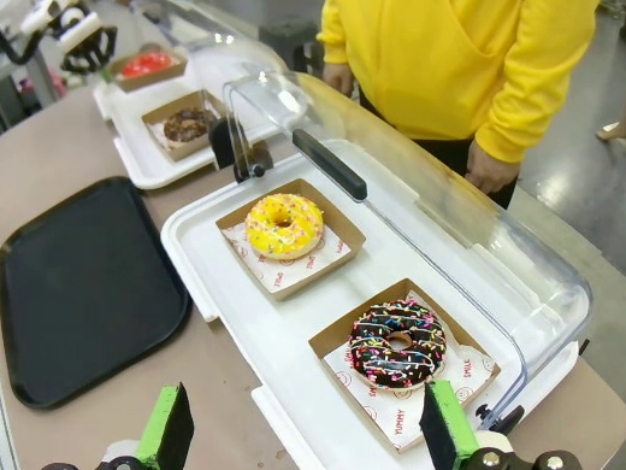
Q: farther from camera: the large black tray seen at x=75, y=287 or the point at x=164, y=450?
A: large black tray seen at x=75, y=287
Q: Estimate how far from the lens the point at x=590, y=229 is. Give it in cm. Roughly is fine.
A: 159
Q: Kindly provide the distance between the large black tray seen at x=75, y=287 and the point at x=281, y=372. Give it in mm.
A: 317
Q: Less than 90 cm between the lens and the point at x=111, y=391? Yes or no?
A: Yes.
